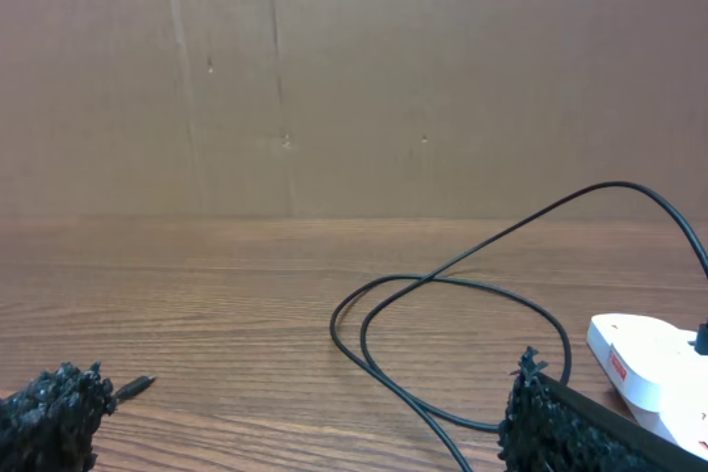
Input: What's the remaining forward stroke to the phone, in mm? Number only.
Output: Not in frame
